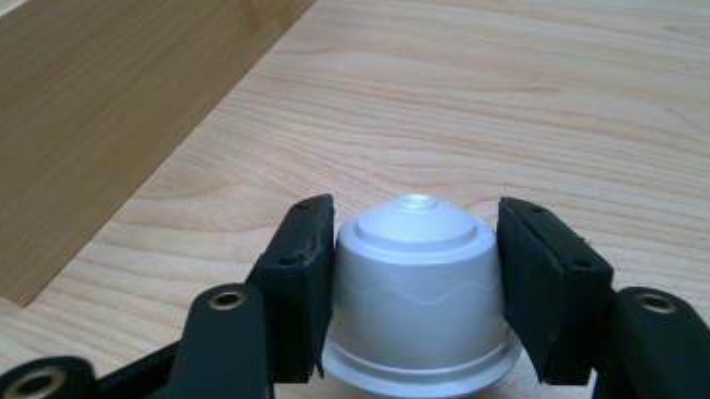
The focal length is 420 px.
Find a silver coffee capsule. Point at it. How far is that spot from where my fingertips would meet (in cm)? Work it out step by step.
Where the fingertips would meet: pixel (414, 249), depth: about 11.2 cm
Silver coffee capsule: pixel (419, 295), depth: about 7.5 cm
Ahead = object depth - fingertip depth = 7.5 - 11.2 = -3.7 cm
Right of the fingertips: about -0.2 cm
Down from the fingertips: about 0.6 cm
Straight-line distance = sqrt(ahead^2 + right^2 + down^2) = sqrt((-3.7)^2 + (-0.2)^2 + 0.6^2) = 3.8 cm
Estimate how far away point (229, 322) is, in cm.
6.2
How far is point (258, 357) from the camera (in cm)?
5.5
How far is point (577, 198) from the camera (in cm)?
15.1
